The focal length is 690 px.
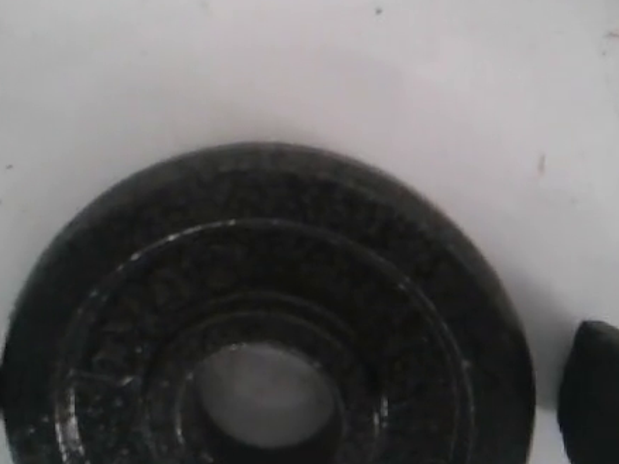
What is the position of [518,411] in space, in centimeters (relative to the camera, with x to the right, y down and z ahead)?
(3.3, 2.9, 11.5)

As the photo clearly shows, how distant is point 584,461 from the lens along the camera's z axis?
122mm

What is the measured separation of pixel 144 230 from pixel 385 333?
41mm

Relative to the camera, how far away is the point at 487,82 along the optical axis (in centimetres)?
11.6

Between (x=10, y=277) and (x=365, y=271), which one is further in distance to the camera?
(x=10, y=277)

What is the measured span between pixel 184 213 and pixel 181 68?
2.8cm

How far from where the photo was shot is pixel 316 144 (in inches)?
4.73

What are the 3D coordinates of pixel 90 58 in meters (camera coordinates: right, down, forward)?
(-0.038, -0.030, 0.118)

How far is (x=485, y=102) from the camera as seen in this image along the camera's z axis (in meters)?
0.117

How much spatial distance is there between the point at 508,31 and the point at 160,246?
0.067 m

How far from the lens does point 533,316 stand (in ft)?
0.416

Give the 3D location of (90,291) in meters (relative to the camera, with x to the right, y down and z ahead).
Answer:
(-0.035, 0.009, 0.111)

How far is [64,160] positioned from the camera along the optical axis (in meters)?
0.123

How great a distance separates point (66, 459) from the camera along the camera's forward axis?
11.9 cm

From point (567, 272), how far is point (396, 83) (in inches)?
1.78

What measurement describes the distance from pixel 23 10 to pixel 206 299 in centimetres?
5.9

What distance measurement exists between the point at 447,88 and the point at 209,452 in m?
0.075

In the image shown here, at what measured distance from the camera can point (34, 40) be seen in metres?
0.118

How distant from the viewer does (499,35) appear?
114 millimetres
